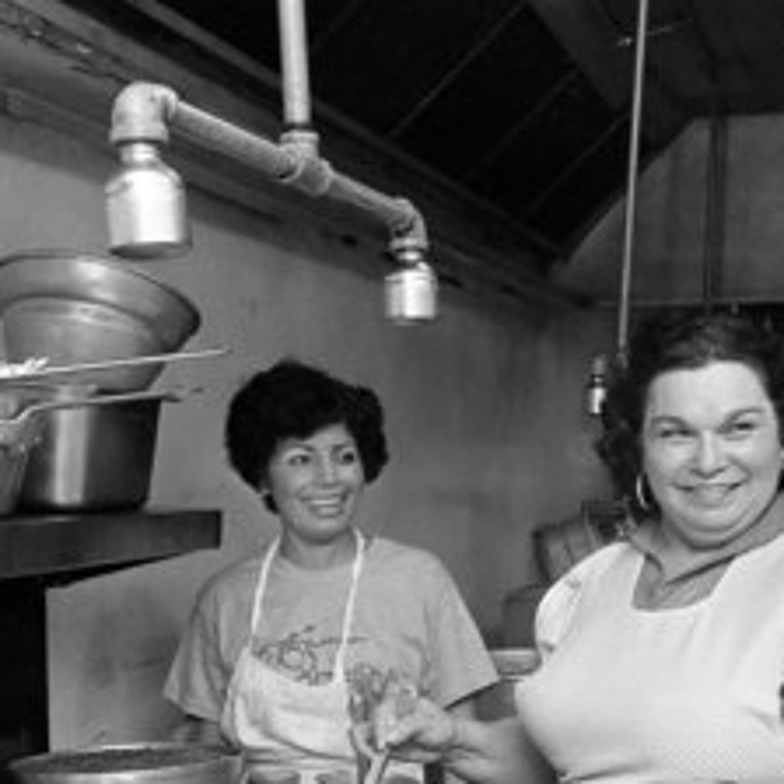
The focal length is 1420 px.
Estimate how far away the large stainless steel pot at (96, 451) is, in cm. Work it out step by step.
Edges: (22, 506), (172, 397)
Physical size: about 26.4 cm
Apparent size = sqrt((172 - 22)^2 + (506 - 397)^2) = 185 px
Depth = focal length * physical size / apparent size = 1420 * 26.4 / 185 = 202.6 cm
